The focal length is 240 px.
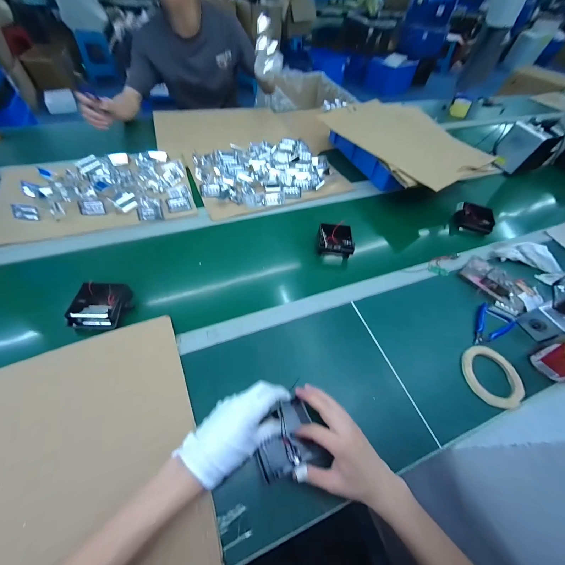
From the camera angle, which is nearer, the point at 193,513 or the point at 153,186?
the point at 193,513

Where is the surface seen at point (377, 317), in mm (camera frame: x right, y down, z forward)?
(219, 80, 561)

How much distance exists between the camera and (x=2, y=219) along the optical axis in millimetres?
614

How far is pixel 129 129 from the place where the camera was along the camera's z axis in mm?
1016

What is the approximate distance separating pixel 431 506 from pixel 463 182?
1.117 m

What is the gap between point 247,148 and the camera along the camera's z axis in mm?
878

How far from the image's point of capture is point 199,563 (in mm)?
306

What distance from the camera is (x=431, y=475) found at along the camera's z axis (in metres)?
0.484

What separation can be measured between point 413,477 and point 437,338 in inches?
12.31

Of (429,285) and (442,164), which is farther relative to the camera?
(442,164)

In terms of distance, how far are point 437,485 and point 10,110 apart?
7.392 feet

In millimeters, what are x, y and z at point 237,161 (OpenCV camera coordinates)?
(-157, -418, 837)

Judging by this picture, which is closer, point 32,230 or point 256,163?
point 32,230

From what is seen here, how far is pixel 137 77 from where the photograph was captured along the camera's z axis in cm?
97.7

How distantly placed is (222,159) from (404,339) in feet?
2.580

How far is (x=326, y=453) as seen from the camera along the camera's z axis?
347 mm

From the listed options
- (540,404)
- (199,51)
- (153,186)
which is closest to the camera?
(540,404)

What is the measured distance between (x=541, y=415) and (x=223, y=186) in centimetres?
88.5

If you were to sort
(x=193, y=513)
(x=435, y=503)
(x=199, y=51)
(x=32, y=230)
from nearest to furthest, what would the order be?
(x=193, y=513) < (x=435, y=503) < (x=32, y=230) < (x=199, y=51)

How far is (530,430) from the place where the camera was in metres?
0.432

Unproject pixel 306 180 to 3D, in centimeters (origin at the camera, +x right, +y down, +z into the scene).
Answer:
(7.9, -34.0, 80.8)

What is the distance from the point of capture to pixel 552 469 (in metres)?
0.278

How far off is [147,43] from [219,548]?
4.791 feet
